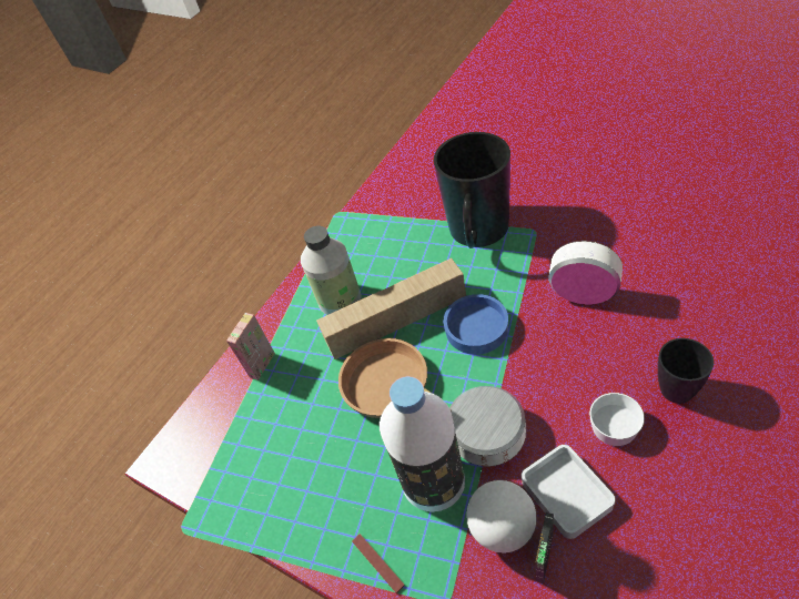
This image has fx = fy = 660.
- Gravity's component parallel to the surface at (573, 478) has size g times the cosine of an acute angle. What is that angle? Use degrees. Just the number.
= 90
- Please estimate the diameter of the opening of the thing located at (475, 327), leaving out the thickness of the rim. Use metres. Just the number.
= 0.072
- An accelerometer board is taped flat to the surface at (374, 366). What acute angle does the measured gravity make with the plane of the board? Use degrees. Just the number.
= 90
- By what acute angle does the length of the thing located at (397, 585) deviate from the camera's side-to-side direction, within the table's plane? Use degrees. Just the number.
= 49
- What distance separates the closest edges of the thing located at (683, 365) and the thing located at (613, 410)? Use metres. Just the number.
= 0.034
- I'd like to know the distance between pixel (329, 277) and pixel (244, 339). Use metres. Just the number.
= 0.129
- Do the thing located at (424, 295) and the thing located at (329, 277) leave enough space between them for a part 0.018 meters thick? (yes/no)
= Yes
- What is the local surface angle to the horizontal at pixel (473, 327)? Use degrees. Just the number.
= 0
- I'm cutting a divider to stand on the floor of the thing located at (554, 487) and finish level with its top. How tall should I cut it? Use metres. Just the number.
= 0.014
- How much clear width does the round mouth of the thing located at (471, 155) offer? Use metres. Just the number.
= 0.091
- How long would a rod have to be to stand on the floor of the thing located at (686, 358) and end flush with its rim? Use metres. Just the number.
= 0.060
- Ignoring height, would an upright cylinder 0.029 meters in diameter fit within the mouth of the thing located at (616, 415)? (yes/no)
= Yes
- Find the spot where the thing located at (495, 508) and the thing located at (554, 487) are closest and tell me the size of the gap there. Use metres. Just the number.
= 0.014
